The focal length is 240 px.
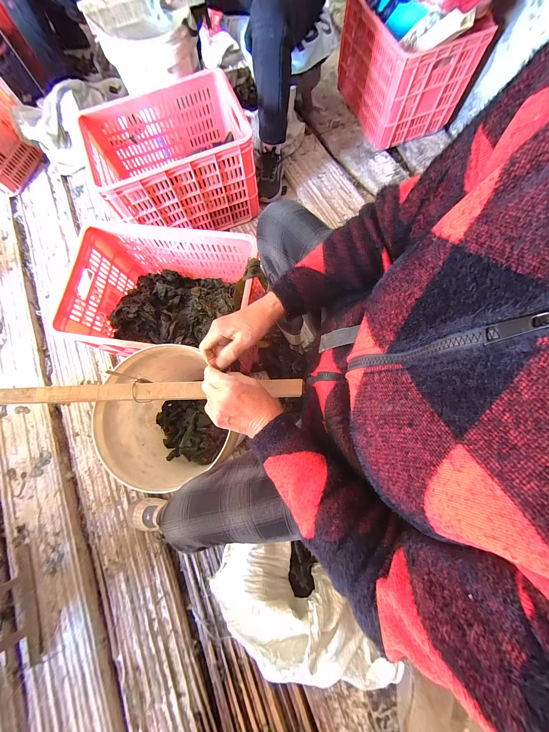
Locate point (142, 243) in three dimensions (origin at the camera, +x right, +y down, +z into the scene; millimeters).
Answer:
(-411, -381, 736)

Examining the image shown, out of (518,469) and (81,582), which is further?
(81,582)

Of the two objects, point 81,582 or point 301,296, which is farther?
point 81,582

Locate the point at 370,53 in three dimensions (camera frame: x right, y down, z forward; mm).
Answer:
(382, -1240, 936)

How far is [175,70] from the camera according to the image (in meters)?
0.786

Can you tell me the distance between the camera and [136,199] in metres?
0.764

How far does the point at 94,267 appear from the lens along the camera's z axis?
71.8 cm

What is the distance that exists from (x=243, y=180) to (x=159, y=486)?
3.232 feet

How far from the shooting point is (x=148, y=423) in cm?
67.2

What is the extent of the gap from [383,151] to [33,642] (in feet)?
7.259

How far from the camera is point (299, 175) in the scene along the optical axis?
107.8 cm

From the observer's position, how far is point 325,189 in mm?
1057

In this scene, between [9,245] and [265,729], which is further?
[9,245]

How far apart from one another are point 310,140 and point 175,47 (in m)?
0.605

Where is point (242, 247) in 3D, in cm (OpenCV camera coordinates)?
(-9.3, -34.5, 68.5)

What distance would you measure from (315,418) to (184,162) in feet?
2.755

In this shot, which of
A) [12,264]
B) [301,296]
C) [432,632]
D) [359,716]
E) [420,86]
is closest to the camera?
[432,632]

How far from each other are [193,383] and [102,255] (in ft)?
2.057

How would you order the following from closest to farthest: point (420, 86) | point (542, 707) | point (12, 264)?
1. point (542, 707)
2. point (420, 86)
3. point (12, 264)

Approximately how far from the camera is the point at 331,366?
34.0cm

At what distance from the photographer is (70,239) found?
101.1 cm

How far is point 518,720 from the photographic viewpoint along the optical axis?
12.2cm

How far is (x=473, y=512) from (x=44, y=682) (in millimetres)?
1275
